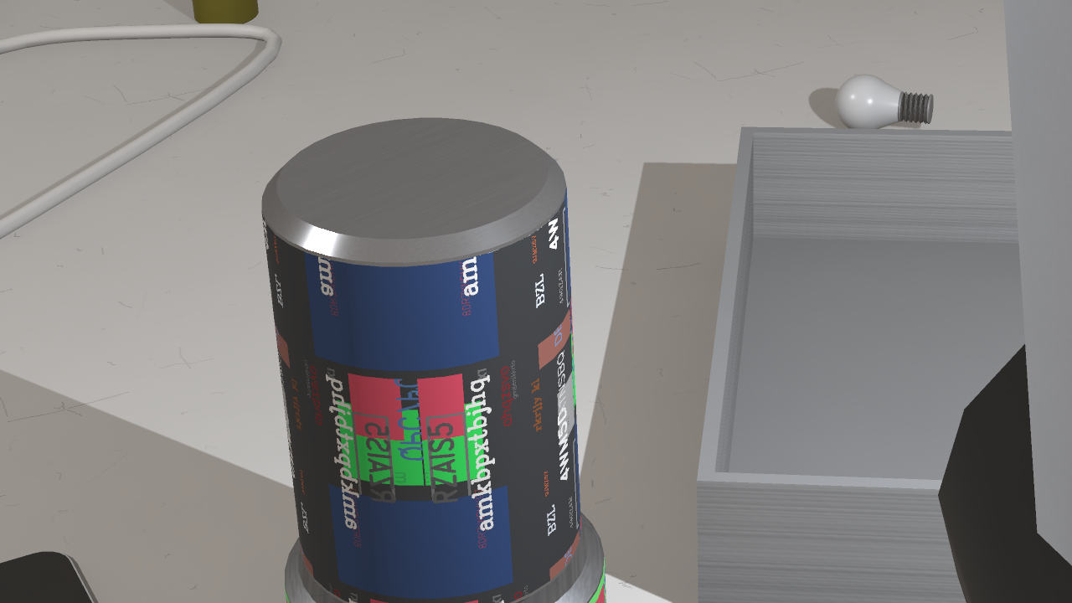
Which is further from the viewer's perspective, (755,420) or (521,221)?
(755,420)

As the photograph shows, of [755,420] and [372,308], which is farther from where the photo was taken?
[755,420]

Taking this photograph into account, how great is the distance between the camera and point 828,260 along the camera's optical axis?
0.81 m

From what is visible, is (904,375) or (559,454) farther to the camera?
(904,375)

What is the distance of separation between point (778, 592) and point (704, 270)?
20.0cm

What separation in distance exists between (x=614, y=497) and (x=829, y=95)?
298 millimetres

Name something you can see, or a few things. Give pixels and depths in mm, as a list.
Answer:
- bulb (879,104): 891 mm

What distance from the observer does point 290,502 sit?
699 millimetres

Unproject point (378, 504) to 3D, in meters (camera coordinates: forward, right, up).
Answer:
(0.565, -0.039, -0.050)

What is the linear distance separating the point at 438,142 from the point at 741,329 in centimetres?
20.8

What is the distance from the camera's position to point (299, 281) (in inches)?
21.48

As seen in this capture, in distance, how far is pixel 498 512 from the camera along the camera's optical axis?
0.57 metres

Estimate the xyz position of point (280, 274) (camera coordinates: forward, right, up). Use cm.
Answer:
(55.2, -6.1, 0.6)

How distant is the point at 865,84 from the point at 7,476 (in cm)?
36.6

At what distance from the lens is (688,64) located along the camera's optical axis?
3.182 ft

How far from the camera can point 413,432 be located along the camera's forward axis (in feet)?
1.81

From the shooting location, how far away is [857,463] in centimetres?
69.8

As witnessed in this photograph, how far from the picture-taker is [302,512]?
1.936ft
